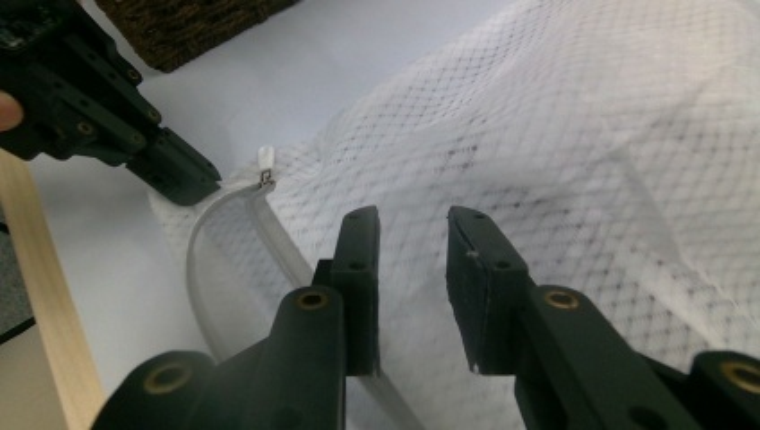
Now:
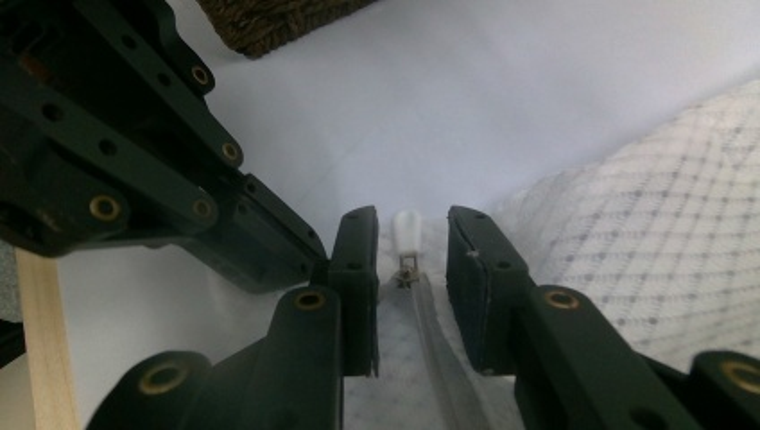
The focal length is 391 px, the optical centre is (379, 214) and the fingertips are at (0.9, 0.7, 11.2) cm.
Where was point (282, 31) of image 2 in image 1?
[184, 53]
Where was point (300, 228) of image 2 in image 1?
[201, 160]
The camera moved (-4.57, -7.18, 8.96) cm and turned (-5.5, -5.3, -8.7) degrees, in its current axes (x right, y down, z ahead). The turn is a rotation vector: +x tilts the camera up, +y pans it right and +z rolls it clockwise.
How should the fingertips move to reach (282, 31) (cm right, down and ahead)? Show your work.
Match in image 1: (184, 53)
Lens distortion: small
Without the rotation = (184, 53) rotated by (5.5, 5.3, 8.7) degrees = (248, -11)
Shift in y = -11 - 31 = -42 px
Pixels from centre = -11 - 214 = -225 px
Depth = (focal length * move down - pixels from centre * move ahead) / shift = (391 * (-7.18) - (-225) * 8.96) / (-42) = (-2807.38 - (-2016)) / (-42) = -791.38 / (-42) = 18.8 cm
Right of the camera = (x - centre x) * depth / focal length = (282 - 379) * 18.8 / 391 = -4.7 cm
Down from the camera = (y - centre y) * depth / focal length = (31 - 214) * 18.8 / 391 = -8.8 cm
From the fingertips = (right, down, depth) - fingertips = (-4.7, -8.8, 18.8) - (0.9, 0.7, 11.2) = (-5.6, -9.5, 7.6) cm
Between the fingers? no
